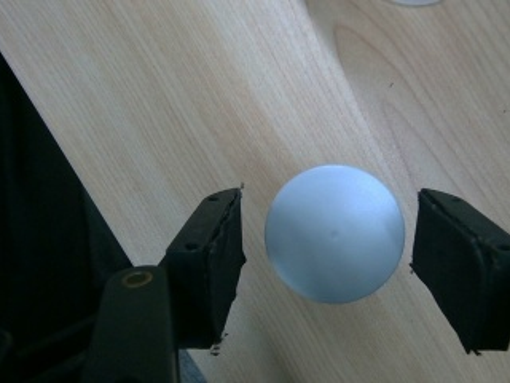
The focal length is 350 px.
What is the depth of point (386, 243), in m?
0.097
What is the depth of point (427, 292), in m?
0.151
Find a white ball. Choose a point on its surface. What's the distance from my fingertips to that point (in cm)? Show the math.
Where the fingertips would meet: at (326, 211), depth: about 11.2 cm
White ball: at (335, 224), depth: about 9.7 cm
Ahead = object depth - fingertip depth = 9.7 - 11.2 = -1.5 cm
Right of the fingertips: about 0.1 cm
Down from the fingertips: about 0.3 cm
Total distance = sqrt(ahead^2 + right^2 + down^2) = sqrt((-1.5)^2 + 0.1^2 + 0.3^2) = 1.5 cm
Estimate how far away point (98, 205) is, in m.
0.155
